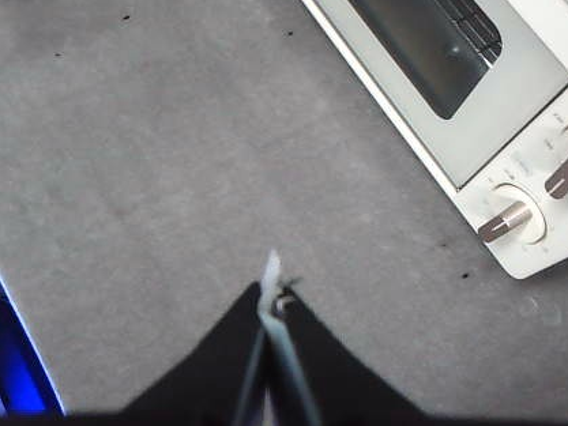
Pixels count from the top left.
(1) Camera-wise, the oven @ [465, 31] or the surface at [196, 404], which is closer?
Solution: The surface at [196, 404]
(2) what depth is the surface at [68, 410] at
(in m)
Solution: 0.36 m
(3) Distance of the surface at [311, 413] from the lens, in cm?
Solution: 8 cm
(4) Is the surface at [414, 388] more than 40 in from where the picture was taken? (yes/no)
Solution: No
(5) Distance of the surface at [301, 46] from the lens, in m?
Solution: 0.45 m
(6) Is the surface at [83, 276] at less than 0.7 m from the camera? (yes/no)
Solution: Yes
